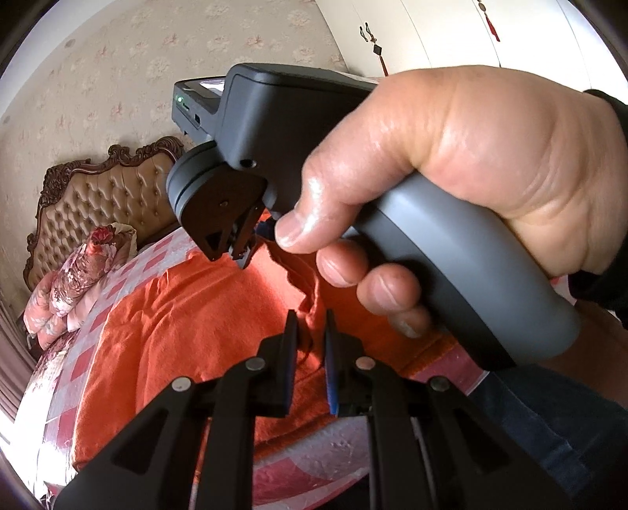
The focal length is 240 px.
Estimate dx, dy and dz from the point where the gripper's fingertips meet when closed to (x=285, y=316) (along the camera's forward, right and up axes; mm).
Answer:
(9, -16, 1)

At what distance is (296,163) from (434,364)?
4.03 inches

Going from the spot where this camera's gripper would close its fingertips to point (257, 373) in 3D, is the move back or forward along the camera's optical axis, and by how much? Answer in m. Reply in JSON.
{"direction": "back", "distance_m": 0.059}

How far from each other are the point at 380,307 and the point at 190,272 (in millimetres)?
196

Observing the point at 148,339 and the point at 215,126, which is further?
the point at 148,339

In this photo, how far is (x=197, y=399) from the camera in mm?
61

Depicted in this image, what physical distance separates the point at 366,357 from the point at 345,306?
2.08 inches

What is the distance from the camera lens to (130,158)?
1.148 metres

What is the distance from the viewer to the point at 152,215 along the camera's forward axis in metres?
1.332

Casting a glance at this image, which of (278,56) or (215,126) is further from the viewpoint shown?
(278,56)

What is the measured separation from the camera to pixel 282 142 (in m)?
0.068

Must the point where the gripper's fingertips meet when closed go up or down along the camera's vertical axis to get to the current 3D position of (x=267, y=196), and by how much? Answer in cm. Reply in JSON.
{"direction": "up", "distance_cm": 5.9}

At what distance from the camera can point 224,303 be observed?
0.543 feet

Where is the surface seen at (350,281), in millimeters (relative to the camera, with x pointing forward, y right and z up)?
(83, 13, -8)

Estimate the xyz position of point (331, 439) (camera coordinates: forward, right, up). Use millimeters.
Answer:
(79, 8, -75)

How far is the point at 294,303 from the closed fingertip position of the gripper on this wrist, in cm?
1.6

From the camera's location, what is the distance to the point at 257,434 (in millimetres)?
80

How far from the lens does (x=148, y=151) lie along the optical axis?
1.177m

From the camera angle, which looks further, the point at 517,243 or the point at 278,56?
the point at 278,56

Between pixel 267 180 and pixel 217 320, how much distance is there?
10.7cm

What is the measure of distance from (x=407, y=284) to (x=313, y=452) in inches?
3.09

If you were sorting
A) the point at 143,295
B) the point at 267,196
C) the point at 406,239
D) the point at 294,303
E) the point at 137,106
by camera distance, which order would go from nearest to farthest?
the point at 406,239, the point at 267,196, the point at 294,303, the point at 143,295, the point at 137,106

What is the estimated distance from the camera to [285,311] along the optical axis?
143 mm

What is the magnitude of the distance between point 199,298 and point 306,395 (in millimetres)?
124

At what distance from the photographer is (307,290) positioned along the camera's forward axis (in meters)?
0.140

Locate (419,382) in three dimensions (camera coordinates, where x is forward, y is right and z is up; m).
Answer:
(0.070, 0.037, -0.043)

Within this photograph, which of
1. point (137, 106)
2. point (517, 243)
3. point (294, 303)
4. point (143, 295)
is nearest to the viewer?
point (517, 243)
